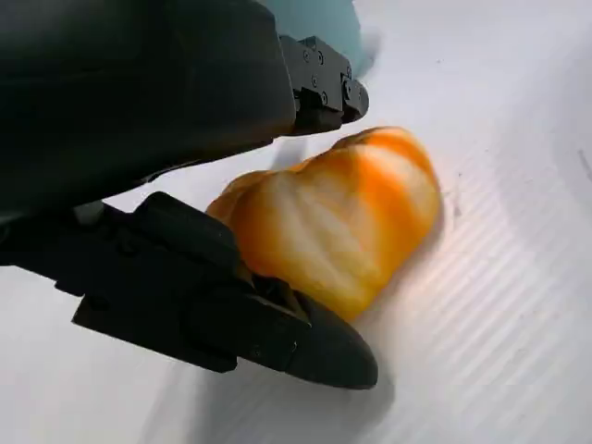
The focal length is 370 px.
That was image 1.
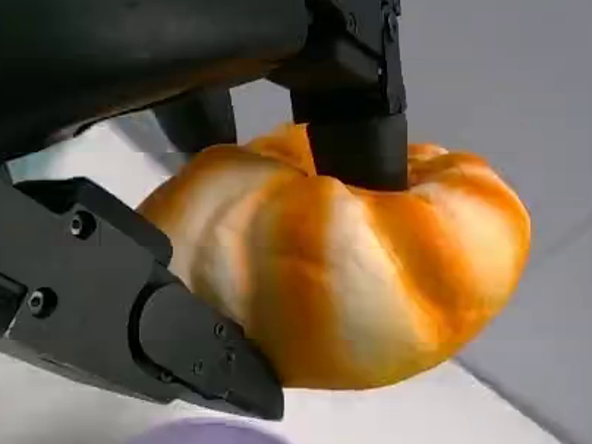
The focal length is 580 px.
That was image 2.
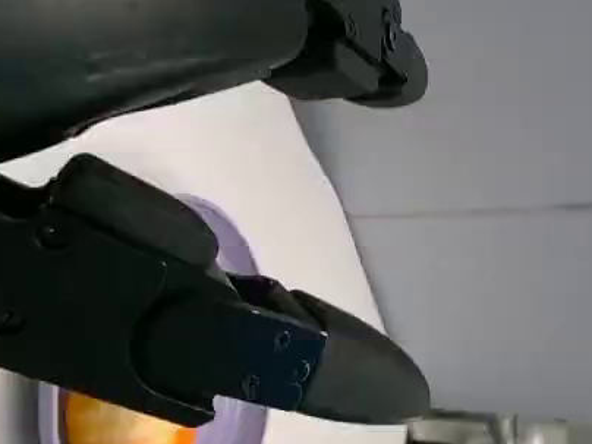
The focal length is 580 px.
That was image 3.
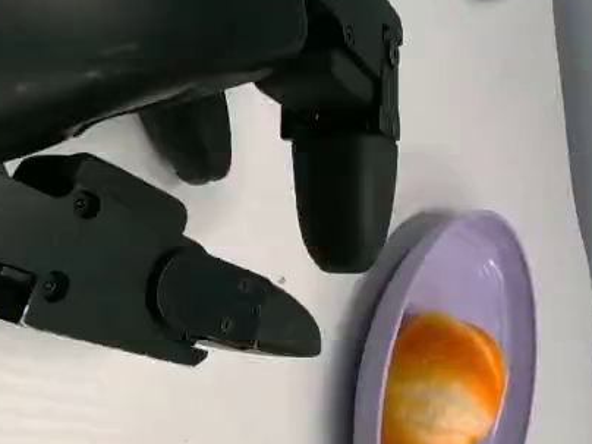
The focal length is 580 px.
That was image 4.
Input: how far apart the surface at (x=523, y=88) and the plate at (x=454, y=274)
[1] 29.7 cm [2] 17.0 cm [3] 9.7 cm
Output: 2
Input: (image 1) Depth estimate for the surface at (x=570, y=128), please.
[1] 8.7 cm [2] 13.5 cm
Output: 2
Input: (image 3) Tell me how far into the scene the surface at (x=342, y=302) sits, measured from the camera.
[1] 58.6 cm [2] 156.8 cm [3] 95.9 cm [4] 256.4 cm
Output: 1
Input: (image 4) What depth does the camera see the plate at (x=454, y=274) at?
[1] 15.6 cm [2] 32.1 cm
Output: 2
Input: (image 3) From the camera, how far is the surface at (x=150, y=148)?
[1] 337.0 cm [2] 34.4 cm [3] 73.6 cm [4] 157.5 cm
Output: 2
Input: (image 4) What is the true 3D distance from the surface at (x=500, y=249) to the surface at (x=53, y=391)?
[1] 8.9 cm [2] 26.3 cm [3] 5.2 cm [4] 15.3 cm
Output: 2
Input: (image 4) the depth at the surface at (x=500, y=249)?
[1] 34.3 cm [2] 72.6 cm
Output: 1
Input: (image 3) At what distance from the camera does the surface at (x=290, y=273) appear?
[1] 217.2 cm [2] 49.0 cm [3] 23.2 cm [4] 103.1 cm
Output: 2
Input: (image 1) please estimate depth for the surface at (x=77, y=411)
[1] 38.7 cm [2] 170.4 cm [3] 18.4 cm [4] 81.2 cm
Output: 3
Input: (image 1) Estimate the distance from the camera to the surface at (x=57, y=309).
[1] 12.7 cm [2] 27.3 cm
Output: 2
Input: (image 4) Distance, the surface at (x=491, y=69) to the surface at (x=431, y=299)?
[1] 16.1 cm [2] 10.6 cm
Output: 1
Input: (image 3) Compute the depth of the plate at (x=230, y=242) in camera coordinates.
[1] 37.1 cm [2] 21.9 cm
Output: 1
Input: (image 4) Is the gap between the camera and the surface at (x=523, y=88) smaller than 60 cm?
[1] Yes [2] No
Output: 1
